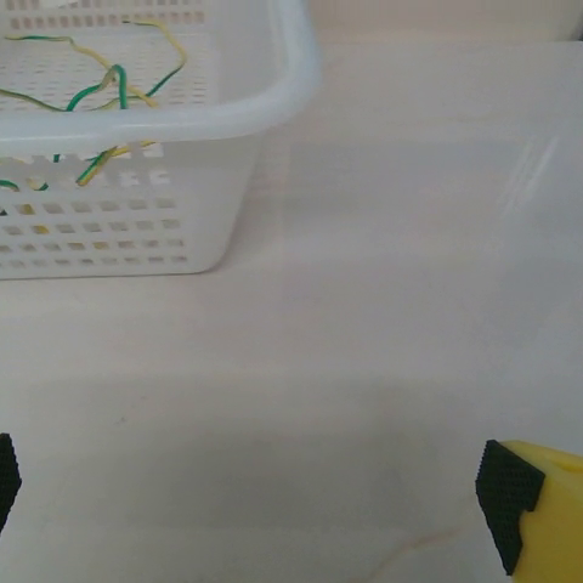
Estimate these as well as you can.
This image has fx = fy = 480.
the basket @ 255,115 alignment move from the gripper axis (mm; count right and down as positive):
[2, -56]
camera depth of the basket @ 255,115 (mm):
134
